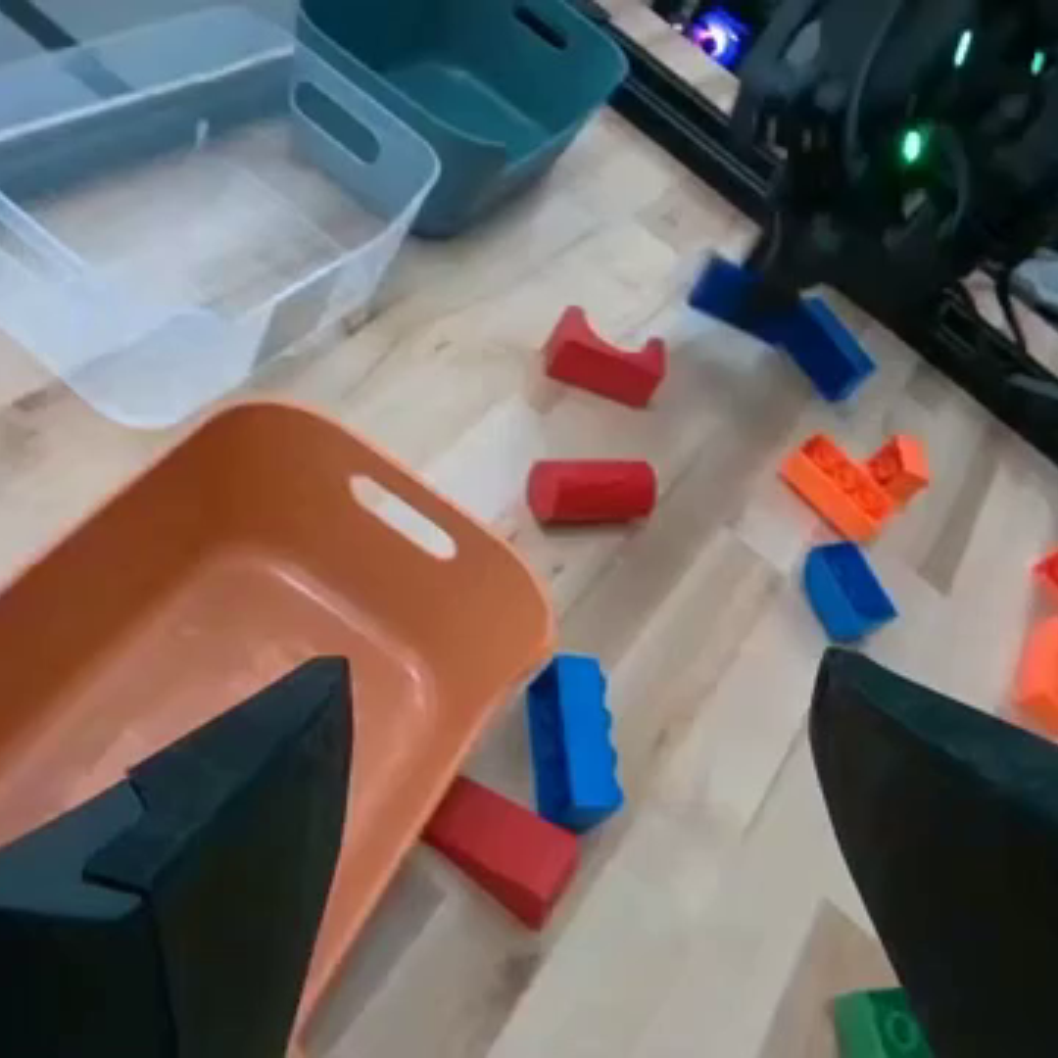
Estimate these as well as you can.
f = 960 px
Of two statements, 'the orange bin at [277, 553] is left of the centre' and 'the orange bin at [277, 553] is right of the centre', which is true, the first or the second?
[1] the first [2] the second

1

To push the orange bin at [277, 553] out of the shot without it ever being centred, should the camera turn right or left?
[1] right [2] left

1

